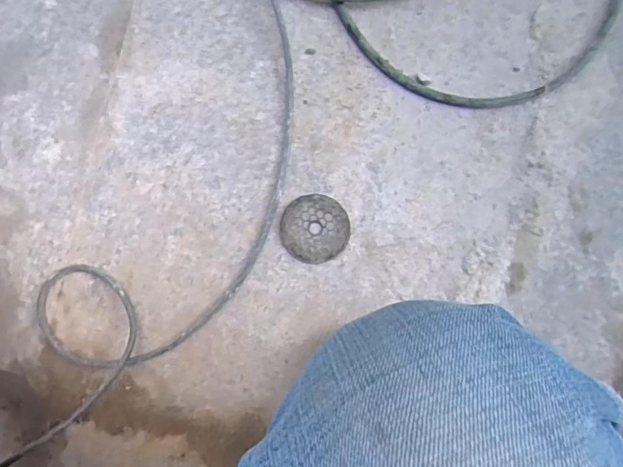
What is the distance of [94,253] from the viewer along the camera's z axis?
52.1cm

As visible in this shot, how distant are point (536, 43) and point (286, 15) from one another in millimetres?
242

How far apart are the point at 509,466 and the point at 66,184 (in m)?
0.501

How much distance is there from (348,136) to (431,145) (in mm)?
84

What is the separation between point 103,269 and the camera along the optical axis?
1.717 feet

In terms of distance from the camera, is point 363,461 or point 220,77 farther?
point 220,77

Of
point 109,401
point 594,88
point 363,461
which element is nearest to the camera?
point 363,461

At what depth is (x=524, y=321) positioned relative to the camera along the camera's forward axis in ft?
1.716

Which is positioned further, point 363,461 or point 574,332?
point 574,332

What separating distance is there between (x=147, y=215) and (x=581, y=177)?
0.437m

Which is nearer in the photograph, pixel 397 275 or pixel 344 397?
pixel 344 397

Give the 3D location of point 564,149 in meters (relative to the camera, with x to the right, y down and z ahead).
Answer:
(0.250, -0.083, 0.493)

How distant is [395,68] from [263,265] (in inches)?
9.36

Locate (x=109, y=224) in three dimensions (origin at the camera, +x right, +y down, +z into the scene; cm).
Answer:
(-20.9, -1.0, 51.8)

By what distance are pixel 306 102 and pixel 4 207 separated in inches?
12.94

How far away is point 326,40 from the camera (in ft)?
1.602

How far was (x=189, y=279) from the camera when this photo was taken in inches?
20.65

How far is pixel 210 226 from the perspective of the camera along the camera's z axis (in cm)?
51.7

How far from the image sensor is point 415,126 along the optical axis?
0.498 meters

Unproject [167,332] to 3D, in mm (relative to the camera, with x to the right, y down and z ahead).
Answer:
(-152, 104, 530)

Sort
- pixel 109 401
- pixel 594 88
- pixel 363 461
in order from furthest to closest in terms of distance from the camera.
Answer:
pixel 109 401 > pixel 594 88 > pixel 363 461

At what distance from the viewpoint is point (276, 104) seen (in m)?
0.499

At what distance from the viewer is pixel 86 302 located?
0.529 m
